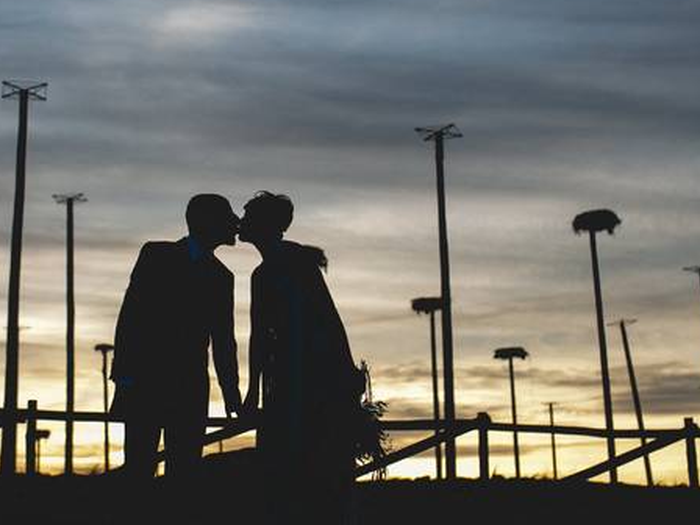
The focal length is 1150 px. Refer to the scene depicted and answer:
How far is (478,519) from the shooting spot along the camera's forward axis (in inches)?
547

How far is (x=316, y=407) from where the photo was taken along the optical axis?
7.23m

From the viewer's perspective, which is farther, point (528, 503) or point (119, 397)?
point (528, 503)

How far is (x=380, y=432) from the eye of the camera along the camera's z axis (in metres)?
7.72

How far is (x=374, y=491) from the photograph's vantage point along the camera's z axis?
16.8 m

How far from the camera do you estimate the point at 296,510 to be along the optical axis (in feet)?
22.7

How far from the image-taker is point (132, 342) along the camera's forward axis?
258 inches

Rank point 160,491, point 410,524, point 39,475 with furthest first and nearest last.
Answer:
point 39,475 → point 410,524 → point 160,491

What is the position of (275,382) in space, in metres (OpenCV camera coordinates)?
(-0.46, 0.74, 7.17)

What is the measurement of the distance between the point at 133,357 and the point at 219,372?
547mm

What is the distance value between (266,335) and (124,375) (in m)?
1.01

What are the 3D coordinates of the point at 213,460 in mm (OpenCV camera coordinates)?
(-1633, 2345, 13790)

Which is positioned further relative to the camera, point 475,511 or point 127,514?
point 475,511

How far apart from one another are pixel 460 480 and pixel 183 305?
14.2 m

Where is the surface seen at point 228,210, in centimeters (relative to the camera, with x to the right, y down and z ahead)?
(-72, -31, 680)

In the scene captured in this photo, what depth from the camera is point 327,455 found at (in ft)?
23.6

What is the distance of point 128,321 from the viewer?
656 cm

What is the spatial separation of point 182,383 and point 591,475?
12407 millimetres

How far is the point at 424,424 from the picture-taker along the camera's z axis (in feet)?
54.1

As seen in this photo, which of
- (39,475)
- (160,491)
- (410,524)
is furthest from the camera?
(39,475)

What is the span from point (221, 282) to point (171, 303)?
1.10 ft

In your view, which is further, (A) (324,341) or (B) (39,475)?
(B) (39,475)

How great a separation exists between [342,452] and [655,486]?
1544 cm
